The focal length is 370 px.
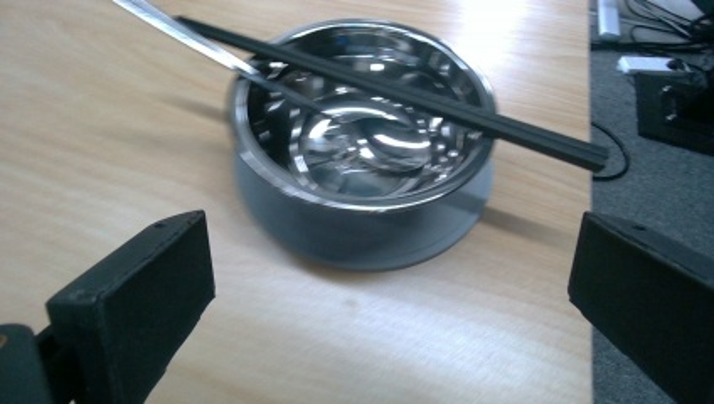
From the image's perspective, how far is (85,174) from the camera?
215mm

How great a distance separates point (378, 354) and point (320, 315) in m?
0.033

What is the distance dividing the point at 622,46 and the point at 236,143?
1.712 m

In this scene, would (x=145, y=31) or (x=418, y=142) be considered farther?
(x=145, y=31)

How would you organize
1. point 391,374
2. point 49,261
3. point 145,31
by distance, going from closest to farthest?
point 391,374
point 49,261
point 145,31

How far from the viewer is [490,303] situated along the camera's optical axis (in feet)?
0.607

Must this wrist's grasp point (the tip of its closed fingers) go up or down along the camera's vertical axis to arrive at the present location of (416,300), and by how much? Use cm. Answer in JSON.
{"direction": "down", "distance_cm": 4.3}

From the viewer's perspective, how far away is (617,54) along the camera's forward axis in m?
1.353

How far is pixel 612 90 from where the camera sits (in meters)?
1.245

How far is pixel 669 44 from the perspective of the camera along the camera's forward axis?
1388 millimetres

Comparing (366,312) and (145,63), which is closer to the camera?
(366,312)

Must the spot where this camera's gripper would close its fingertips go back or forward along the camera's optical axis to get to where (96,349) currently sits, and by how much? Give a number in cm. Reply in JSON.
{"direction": "back", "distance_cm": 5.8}

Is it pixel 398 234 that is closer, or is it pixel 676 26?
pixel 398 234

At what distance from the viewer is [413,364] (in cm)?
16.8

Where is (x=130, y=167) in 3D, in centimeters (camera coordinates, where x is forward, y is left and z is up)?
(21.9, 13.6, 2.0)

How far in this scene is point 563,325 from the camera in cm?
18.1

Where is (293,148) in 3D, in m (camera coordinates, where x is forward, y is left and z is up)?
(0.211, 0.036, 0.030)

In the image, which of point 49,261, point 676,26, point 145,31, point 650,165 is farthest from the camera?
point 676,26

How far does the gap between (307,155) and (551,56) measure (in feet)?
0.734

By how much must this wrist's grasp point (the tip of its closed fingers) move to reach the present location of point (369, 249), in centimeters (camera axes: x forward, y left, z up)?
(8.2, 0.2, -1.9)

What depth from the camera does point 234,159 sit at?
0.735ft

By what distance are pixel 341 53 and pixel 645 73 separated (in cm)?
152.7

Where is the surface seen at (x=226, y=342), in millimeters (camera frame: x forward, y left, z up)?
(170, 61, -66)

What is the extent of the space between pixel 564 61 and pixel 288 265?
0.270 meters

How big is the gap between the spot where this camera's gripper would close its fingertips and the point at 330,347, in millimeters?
88

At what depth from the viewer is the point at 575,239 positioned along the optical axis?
0.206 m

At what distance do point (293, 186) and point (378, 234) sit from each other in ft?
0.198
